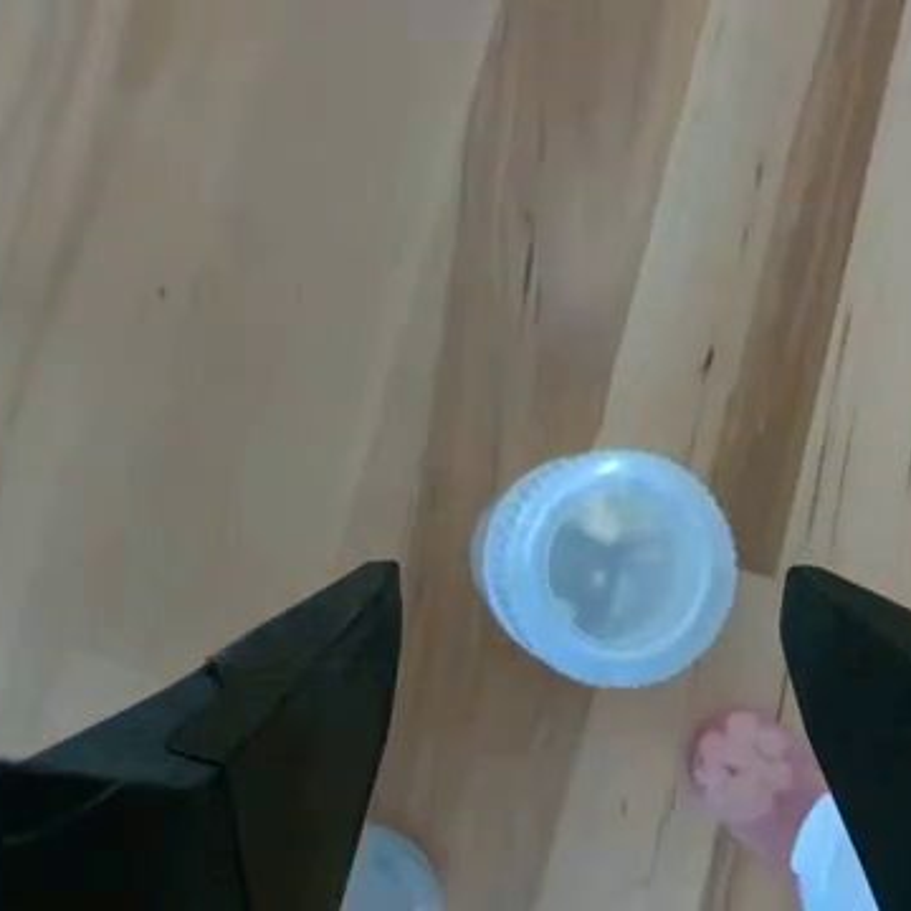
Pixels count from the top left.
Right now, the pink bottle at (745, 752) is 7.8 cm from the gripper tips.
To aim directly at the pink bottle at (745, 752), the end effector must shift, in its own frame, down.
